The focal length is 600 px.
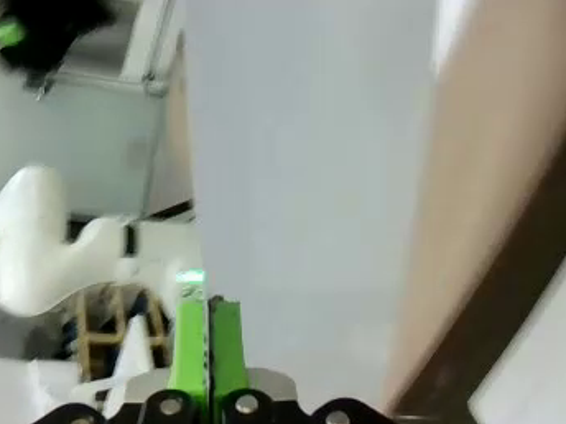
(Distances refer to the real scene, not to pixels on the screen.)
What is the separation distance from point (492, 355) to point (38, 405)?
1.20 metres

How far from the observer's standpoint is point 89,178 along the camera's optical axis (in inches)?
193.05

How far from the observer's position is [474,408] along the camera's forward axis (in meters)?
0.31

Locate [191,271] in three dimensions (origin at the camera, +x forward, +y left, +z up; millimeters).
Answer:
(986, 151, -102)

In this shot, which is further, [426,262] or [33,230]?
[33,230]

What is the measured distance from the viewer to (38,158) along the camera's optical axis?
468.0 cm

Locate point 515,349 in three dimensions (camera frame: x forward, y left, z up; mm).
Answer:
(294, -124, -73)

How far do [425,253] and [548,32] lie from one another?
0.16 metres

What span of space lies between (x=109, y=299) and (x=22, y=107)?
181.0cm

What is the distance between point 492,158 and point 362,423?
263 mm

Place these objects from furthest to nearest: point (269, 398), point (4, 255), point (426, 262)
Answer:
point (4, 255) > point (426, 262) > point (269, 398)

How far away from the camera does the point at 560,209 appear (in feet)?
0.87

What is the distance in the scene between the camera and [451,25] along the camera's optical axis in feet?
1.22

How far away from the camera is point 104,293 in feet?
13.07

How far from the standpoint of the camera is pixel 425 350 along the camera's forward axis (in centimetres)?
36.6

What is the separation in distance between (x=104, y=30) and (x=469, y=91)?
4.50 metres

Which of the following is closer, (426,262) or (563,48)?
(563,48)

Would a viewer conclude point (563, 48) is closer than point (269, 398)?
No

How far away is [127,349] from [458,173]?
121.4cm

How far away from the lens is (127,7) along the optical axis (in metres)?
4.31

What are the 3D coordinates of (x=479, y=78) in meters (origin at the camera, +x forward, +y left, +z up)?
(0.346, -0.122, 0.080)

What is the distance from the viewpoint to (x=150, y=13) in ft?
14.41

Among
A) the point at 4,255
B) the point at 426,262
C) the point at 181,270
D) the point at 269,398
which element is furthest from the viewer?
the point at 181,270
